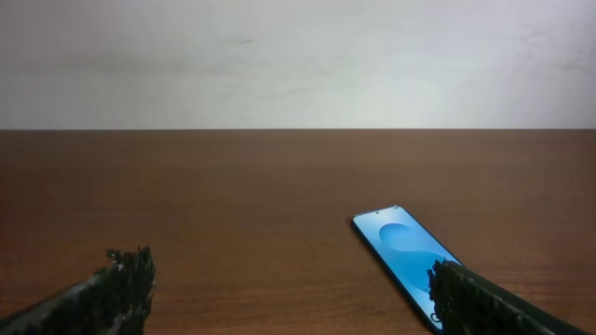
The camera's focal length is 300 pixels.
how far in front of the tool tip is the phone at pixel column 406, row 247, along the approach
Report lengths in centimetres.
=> 18.8
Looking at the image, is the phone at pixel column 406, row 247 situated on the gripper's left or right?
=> right
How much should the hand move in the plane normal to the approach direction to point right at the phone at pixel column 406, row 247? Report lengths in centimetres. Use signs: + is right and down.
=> (11.9, 15.3)
